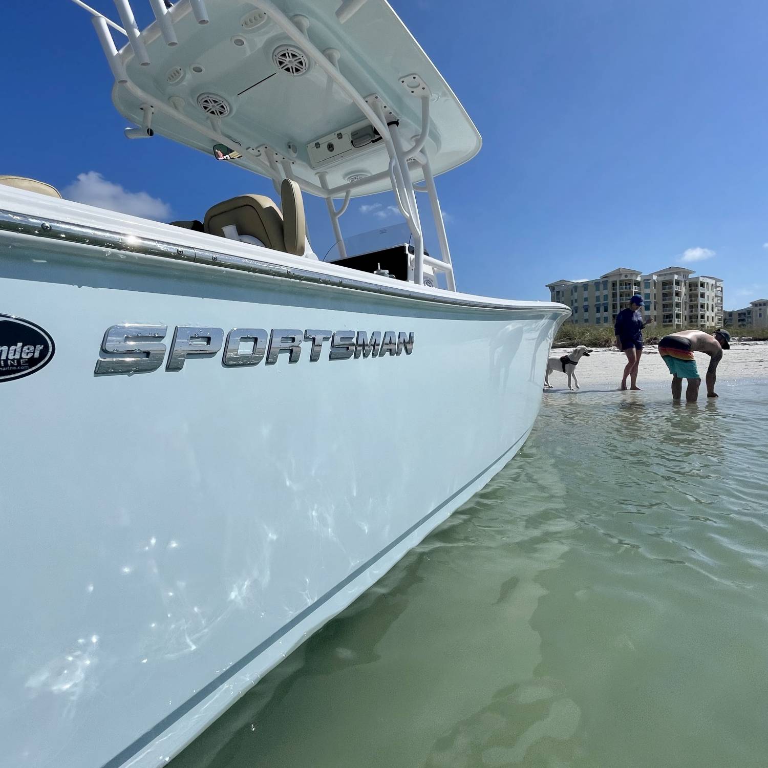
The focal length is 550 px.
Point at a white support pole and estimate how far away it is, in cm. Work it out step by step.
Position in the image: (410, 204)
Edge pixels: (393, 123), (422, 284)
Size in the image = √((422 − 393)² + (284 − 123)²) = 164 px
True size ≈ 126.6 cm
Distance from the camera = focal length × true size / size in the image = 550 × 126.6 / 164 = 424.6 cm
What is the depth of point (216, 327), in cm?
195.7
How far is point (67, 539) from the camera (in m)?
1.68
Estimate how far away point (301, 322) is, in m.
2.25
